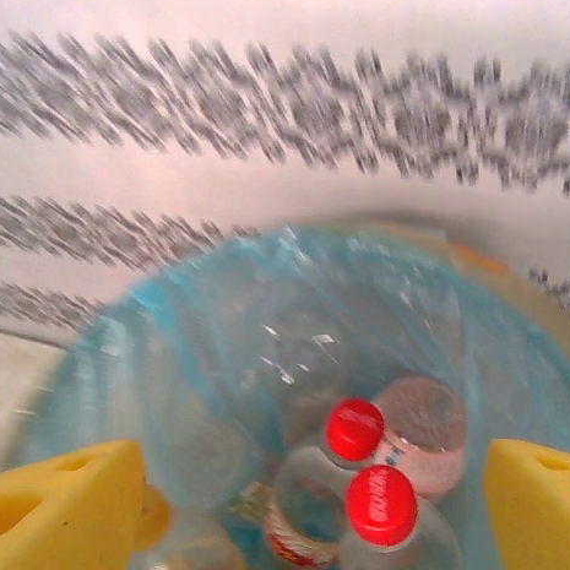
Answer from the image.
If I tell someone to run a cable straight from the camera to one object, which needs more cable, the red-capped bottle at [304, 520] or the red cap at [380, 495]? the red-capped bottle
If you kept only the pixel columns with index above width / 2, would the red cap at [380, 495] still be visible? yes
Using a heat-style depth colormap where near is light and far is dark, would the red cap at [380, 495] or the red-capped bottle at [304, 520] be the darker patch? Answer the red cap at [380, 495] or the red-capped bottle at [304, 520]. the red-capped bottle
